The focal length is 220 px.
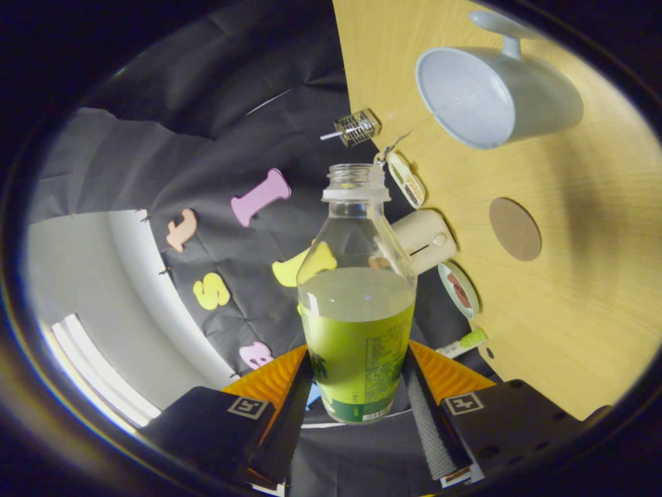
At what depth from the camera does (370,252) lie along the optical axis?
89mm

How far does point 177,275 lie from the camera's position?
102.0cm

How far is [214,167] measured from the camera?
2.875 ft

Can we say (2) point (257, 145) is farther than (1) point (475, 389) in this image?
Yes

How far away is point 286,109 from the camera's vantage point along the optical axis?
2.512 ft

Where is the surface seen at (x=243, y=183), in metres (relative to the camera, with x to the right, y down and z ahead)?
(-0.382, -0.315, 0.868)

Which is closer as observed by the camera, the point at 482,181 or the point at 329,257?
the point at 329,257

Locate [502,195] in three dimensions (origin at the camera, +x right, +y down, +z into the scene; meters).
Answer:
(0.231, -0.087, 0.228)

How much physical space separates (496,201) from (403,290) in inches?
11.29

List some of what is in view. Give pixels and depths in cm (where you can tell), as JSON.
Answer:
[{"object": "bench", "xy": [601, 276]}, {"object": "bottle", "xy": [356, 304], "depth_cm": 8.3}, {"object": "green-tipped tube", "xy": [463, 342], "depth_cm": 50.2}]

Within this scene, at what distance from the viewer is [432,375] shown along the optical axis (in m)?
0.08

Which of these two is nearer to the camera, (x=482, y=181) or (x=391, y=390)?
(x=391, y=390)

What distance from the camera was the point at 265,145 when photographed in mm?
820

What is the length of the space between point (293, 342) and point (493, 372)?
951 millimetres

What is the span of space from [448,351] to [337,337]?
2.010 ft

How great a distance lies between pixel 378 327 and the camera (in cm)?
8.3

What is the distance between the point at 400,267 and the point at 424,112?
0.36 meters

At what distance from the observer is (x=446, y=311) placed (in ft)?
2.38
